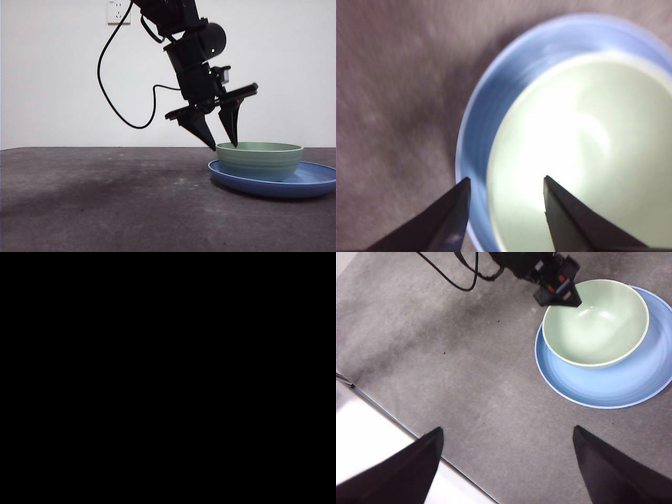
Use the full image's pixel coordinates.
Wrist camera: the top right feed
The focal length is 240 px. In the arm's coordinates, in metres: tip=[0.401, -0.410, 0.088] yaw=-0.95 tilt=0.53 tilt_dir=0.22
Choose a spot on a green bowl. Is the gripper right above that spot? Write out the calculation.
Green bowl: pixel (582, 152)
Where the gripper would land: (498, 178)
Offset right in the picture ≈ 0.073 m
Offset up in the picture ≈ 0.016 m
Picture right, in the arm's axes = (cos(yaw), sin(yaw)) = (cos(-0.95), sin(-0.95)) = (0.582, -0.813)
Picture up, in the arm's axes = (-sin(yaw), cos(yaw)) = (0.813, 0.582)
Move = offset right × picture right + offset up × picture up = 0.073 × (0.582, -0.813) + 0.016 × (0.813, 0.582) = (0.055, -0.050) m
Goal = tip + move = (0.401, -0.410) + (0.055, -0.050) = (0.456, -0.460) m
Length of the move = √(0.055² + (-0.050)²) = 0.074 m
Lined up (within 0.02 m)? 0.074 ≥ 0.02, so no
